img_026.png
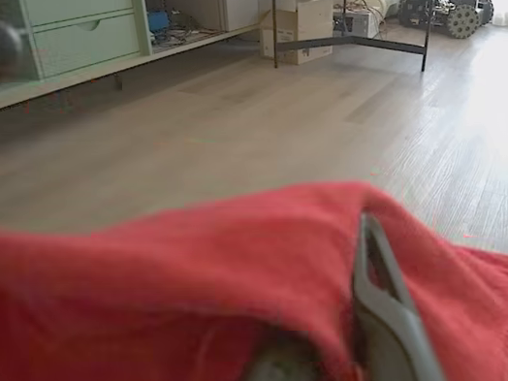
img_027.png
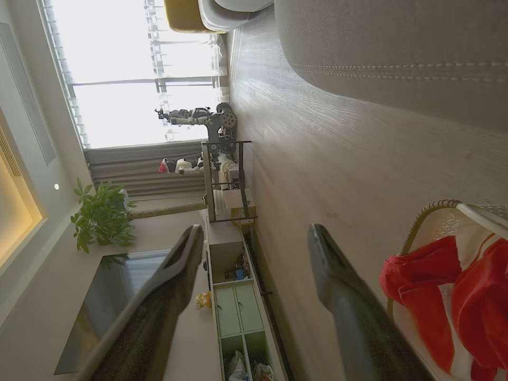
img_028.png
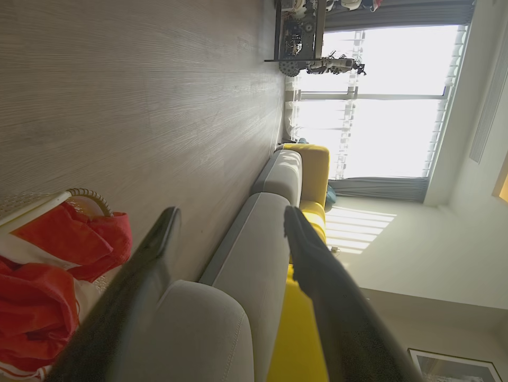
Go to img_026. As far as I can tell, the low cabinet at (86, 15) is one hundred sixty-seven centimetres from the camera.
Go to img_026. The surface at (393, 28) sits three hundred twenty-four centimetres from the camera.
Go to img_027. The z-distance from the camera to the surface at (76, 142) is three hundred seventy-three centimetres.
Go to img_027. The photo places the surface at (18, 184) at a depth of three hundred three centimetres.
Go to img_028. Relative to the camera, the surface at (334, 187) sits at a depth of four hundred twenty-six centimetres.
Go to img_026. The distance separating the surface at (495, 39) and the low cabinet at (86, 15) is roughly two hundred forty-eight centimetres.
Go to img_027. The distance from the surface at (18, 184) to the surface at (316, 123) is three hundred fifty-nine centimetres.
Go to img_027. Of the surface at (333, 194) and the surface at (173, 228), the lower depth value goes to the surface at (333, 194).
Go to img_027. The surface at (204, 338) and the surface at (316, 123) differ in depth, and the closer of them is the surface at (316, 123).
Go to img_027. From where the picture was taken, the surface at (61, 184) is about three hundred seventy-four centimetres away.
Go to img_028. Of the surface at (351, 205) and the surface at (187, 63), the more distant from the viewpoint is the surface at (351, 205).
